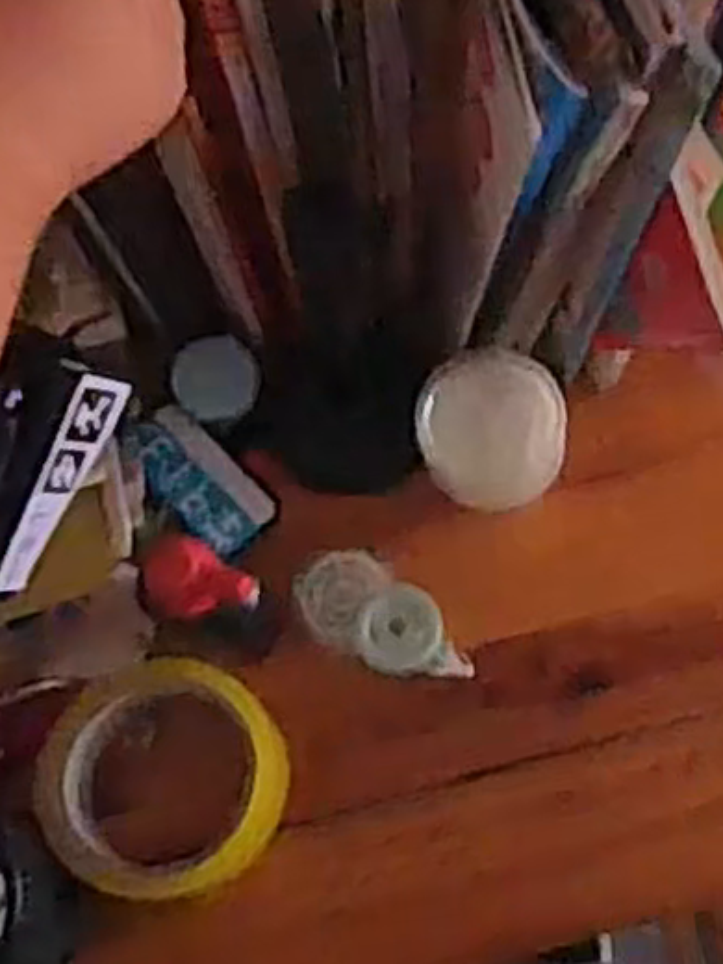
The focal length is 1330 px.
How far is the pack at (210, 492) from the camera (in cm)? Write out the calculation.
Opposite edges: (130, 425), (252, 542)
Physical span ≈ 8.0 cm
Apparent span = sqrt((252 - 130)^2 + (542 - 425)^2) = 169 px
Distance from the camera = focal length * physical span / apparent span = 1330 * 8.0 / 169 = 63.0 cm
